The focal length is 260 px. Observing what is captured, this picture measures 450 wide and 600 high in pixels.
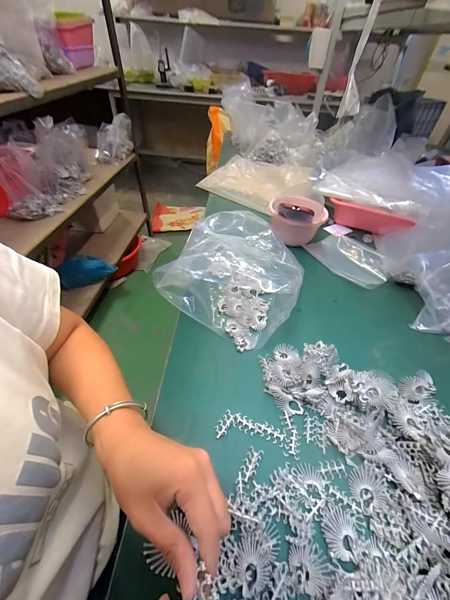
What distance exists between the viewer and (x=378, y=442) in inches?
13.66

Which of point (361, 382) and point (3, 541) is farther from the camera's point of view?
point (361, 382)

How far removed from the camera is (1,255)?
0.248m

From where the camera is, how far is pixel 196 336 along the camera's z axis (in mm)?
452

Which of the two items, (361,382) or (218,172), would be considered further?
(218,172)

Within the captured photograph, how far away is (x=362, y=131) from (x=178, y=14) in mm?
1819

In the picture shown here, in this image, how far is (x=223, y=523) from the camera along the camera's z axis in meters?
0.185

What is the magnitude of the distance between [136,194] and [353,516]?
258.2 centimetres

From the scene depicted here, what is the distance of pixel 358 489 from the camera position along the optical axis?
1.031 ft

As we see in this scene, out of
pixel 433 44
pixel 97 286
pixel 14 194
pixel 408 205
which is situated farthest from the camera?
pixel 433 44

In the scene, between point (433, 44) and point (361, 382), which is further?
point (433, 44)

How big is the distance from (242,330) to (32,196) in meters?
0.960

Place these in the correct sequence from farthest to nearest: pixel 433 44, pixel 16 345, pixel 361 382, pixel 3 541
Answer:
pixel 433 44 > pixel 361 382 > pixel 16 345 > pixel 3 541

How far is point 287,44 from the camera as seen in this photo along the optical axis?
1.916 m

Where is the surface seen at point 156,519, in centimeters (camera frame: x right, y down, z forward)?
(-4.8, 15.1, 17.8)

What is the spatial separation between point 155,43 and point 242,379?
2.750 metres

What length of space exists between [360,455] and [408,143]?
0.940 m

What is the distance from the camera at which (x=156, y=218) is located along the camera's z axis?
2121mm

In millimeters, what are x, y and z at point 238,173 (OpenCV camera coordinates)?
(51, -460, 941)

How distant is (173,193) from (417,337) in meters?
2.319

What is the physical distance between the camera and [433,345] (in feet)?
1.603

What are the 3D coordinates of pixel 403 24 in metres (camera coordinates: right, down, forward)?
(0.425, -0.656, 0.613)

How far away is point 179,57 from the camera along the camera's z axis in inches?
79.00
